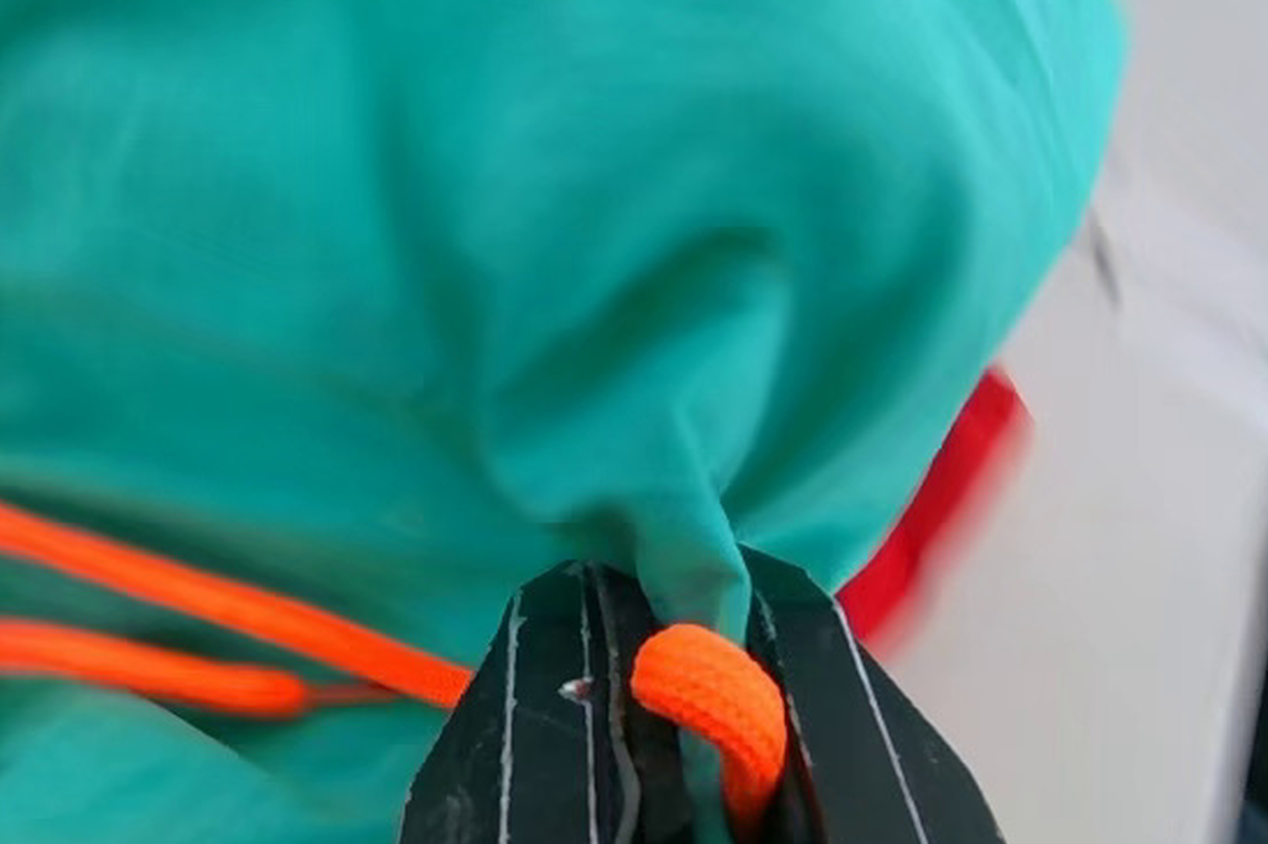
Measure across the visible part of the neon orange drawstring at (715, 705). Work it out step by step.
Physical size: about 1.3 cm
Edges: (662, 632), (774, 785)
Apparent size = sqrt((774 - 662)^2 + (785 - 632)^2) = 190 px
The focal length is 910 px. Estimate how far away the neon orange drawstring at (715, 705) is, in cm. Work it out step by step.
Depth = focal length * physical size / apparent size = 910 * 1.3 / 190 = 6.2 cm
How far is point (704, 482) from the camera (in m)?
0.075
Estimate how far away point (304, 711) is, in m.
0.113
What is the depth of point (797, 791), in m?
0.062
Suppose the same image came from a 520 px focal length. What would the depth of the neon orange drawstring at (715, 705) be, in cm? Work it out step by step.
Depth = focal length * physical size / apparent size = 520 * 1.3 / 190 = 3.6 cm
